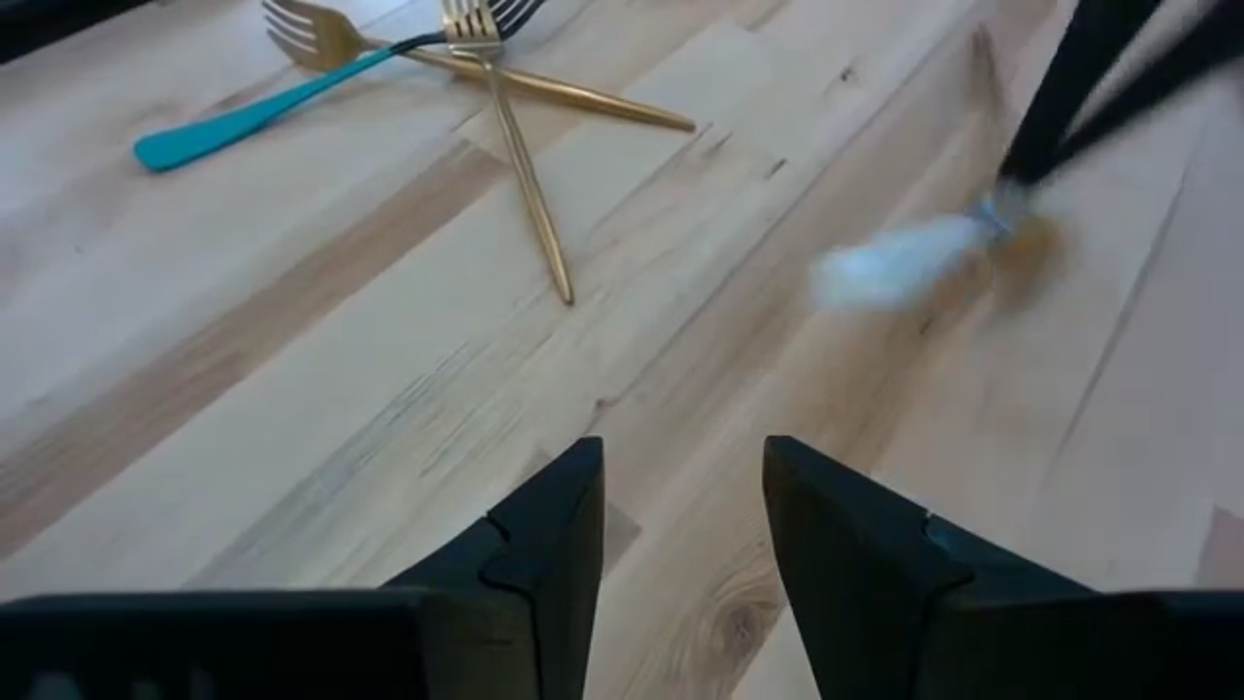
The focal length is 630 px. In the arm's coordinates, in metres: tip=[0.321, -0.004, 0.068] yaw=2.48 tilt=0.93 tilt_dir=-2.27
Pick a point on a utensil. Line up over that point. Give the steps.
Utensil: at (904, 259)
Where the gripper would land: (650, 580)
Gap right in the picture ≈ 0.099 m
Gap up in the picture ≈ 0.119 m
Picture right, in the arm's axes = (cos(yaw), sin(yaw)) = (cos(2.48), sin(2.48)) = (-0.789, 0.614)
Picture up, in the arm's axes = (-sin(yaw), cos(yaw)) = (-0.614, -0.789)
Move = gap right × picture right + gap up × picture up = 0.099 × (-0.789, 0.614) + 0.119 × (-0.614, -0.789) = (-0.151, -0.033) m
Goal = tip + move = (0.321, -0.004) + (-0.151, -0.033) = (0.170, -0.037) m
Distance to move = √((-0.151)² + (-0.033)²) = 0.155 m
Lined up before moving (within 0.02 m)? 0.155 ≥ 0.02, so no
